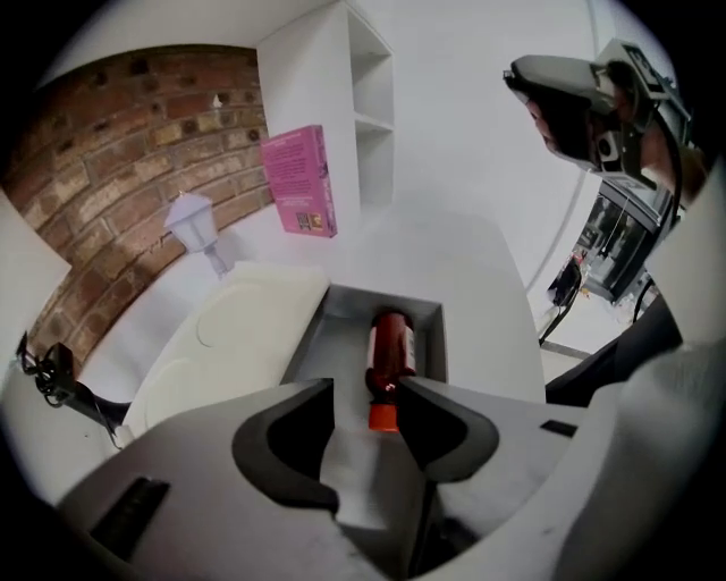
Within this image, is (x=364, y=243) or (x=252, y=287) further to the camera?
(x=364, y=243)

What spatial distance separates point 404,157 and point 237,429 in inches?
25.57

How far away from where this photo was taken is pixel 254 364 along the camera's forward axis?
11.6cm

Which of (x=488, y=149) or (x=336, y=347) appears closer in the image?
(x=336, y=347)

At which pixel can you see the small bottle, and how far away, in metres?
(391,352), 0.146 metres

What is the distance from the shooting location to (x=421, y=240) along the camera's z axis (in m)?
0.386

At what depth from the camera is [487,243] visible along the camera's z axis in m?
0.373

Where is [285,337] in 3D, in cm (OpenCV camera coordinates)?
(-6.8, 4.1, 13.4)

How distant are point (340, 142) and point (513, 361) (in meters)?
0.460

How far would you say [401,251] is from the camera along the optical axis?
1.170ft

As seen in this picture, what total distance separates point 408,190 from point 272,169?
1.377ft

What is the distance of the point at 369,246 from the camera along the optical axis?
1.227 feet

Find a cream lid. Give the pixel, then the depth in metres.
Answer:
(226, 340), 0.128 metres

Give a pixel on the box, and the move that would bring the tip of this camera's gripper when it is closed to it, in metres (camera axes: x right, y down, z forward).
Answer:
(380, 294), offset (0.008, -0.048, 0.069)

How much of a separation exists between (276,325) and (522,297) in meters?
0.377

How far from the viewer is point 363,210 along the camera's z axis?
0.534 meters

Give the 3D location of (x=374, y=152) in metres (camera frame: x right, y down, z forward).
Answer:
(0.031, -0.449, 0.472)

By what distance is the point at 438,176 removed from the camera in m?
0.460

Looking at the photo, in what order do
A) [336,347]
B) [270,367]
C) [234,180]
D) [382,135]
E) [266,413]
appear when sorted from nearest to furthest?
[266,413] < [270,367] < [336,347] < [234,180] < [382,135]

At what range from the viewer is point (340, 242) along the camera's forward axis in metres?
0.392
